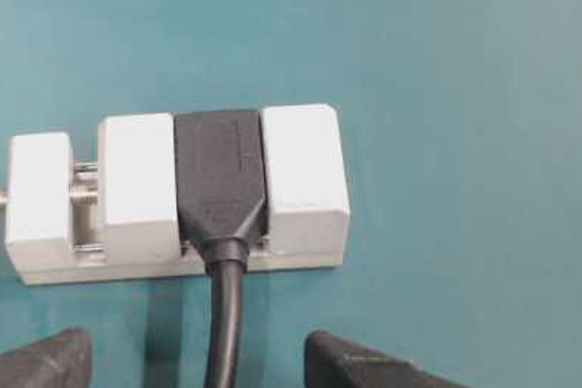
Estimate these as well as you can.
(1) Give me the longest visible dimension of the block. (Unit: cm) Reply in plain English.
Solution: The estimated length of the block is 3.1 centimeters.
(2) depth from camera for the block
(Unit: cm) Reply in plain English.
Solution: The estimated depth of the block from the camera is 16.8 centimeters.
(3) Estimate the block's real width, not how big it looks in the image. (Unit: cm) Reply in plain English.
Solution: The width across the block works out to 1.4 centimeters.
